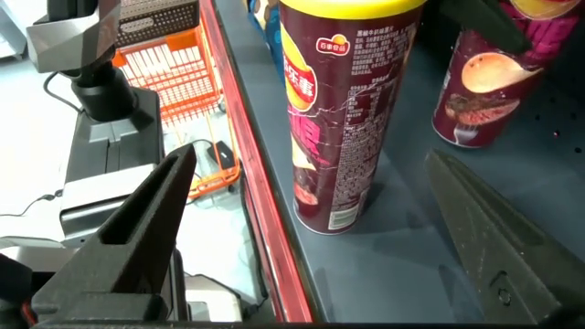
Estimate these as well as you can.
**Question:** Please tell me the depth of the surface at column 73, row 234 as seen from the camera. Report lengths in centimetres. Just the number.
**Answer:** 39.6

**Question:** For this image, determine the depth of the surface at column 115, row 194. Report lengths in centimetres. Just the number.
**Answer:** 40.7

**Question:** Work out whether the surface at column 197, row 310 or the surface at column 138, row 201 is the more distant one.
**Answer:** surface at column 197, row 310

